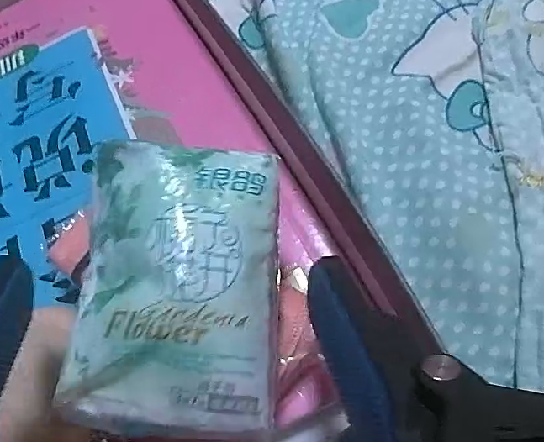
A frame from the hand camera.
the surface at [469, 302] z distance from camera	0.16 m
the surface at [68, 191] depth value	0.20 m
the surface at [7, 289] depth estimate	0.10 m
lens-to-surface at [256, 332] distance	0.12 m
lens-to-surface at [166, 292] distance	0.12 m
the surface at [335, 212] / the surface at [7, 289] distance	0.10 m
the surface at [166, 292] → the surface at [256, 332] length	0.02 m
